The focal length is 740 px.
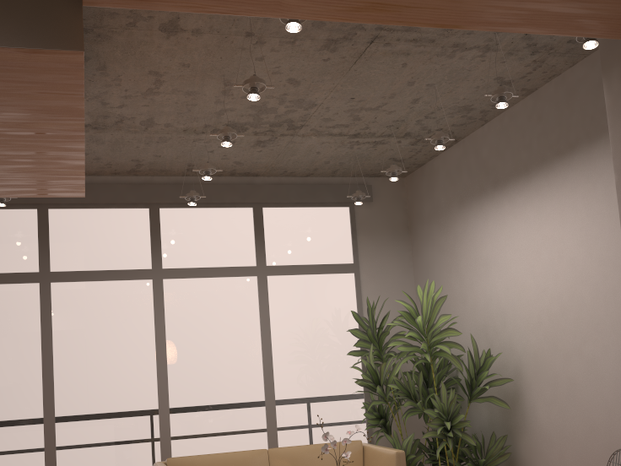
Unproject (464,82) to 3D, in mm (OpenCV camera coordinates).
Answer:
(1099, -1070, 5465)

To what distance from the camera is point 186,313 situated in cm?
703

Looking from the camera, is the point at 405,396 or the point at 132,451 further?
the point at 132,451

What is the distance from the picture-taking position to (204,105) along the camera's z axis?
5.51m

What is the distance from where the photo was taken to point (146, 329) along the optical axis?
6.89 meters

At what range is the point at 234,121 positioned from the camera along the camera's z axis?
5891mm

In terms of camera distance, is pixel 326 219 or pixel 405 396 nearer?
pixel 405 396

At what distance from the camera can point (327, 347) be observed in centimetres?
736

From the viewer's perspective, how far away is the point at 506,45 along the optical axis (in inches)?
193

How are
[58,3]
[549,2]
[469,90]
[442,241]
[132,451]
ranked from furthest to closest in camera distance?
[442,241], [132,451], [469,90], [549,2], [58,3]

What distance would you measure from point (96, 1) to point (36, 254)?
14.7 ft

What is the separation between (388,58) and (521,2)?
196 centimetres

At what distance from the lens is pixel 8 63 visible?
109 inches

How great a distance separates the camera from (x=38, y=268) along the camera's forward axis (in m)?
6.72

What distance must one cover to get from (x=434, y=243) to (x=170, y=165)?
2650 millimetres

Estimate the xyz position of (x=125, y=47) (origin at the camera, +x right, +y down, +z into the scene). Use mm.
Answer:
(-1100, -1095, 4481)

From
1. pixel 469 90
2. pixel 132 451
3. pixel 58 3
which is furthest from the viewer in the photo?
pixel 132 451

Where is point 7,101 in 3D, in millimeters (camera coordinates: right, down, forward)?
(-1270, -548, 3126)

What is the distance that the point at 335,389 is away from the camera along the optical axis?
730 centimetres

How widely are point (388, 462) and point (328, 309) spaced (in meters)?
2.20

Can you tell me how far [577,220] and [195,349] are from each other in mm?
3610

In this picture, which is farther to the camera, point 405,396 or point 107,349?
point 107,349

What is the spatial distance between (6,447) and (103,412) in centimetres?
87
